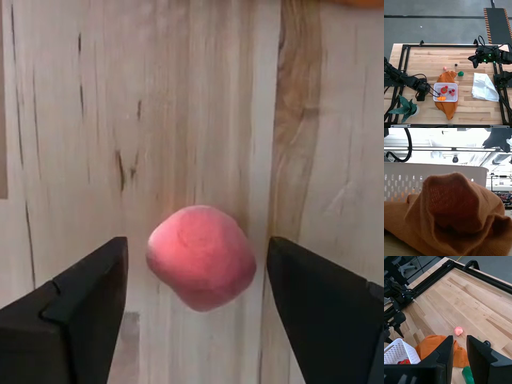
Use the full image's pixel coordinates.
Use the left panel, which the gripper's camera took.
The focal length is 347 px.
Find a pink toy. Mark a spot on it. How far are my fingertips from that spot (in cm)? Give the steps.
Where the fingertips would meet: pixel (204, 255), depth ~ 11.0 cm
Pink toy: pixel (201, 257), depth ~ 10.2 cm
Ahead = object depth - fingertip depth = 10.2 - 11.0 = -0.8 cm
Right of the fingertips ~ -0.2 cm
Down from the fingertips ~ -0.1 cm
Straight-line distance = sqrt(ahead**2 + right**2 + down**2) = sqrt((-0.8)**2 + (-0.2)**2 + (-0.1)**2) = 0.8 cm
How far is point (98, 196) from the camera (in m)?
0.118
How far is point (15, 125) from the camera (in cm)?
11.3
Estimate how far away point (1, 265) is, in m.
0.119
